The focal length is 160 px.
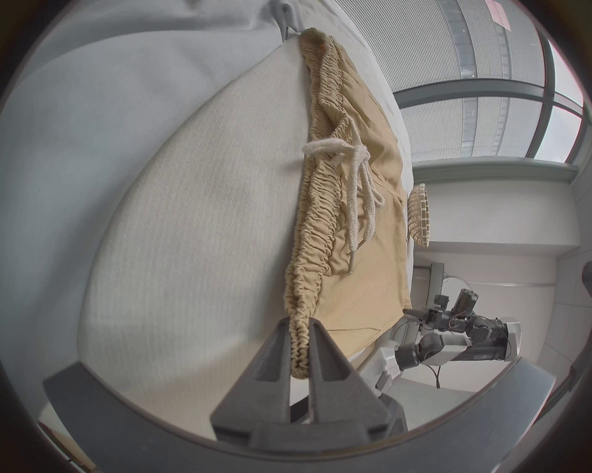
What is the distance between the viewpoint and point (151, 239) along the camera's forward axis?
0.050 meters

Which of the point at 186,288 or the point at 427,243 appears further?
the point at 427,243

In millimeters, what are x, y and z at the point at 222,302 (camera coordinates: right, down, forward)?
(-37, 33, 73)

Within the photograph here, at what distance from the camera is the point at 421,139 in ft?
3.735

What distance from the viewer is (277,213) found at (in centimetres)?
9.9

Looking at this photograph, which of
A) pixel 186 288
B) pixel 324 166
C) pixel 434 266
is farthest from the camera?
pixel 434 266

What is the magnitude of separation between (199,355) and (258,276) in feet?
0.177

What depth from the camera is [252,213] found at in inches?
3.39

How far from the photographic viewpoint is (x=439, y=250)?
169.8cm

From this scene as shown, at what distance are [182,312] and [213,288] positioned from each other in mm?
18

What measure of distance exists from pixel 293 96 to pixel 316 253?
0.129 metres

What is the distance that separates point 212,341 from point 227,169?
8.9 cm

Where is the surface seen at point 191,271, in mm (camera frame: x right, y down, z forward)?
(-46, 16, 63)

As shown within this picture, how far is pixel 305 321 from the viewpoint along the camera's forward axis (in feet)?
0.252

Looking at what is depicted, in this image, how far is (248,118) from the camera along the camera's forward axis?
0.262 ft

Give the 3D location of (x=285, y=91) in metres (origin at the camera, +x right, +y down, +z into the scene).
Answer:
(-0.008, -0.117, 0.100)

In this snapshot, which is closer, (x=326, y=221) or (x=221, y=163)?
(x=221, y=163)

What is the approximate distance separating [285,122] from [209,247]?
0.100 meters

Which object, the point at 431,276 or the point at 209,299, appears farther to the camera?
the point at 431,276

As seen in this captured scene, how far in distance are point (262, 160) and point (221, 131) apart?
29mm

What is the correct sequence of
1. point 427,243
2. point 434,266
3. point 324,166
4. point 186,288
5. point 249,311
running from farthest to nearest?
point 434,266
point 427,243
point 324,166
point 249,311
point 186,288

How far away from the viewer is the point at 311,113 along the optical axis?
12.1 cm

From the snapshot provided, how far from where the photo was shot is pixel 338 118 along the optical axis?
123 millimetres
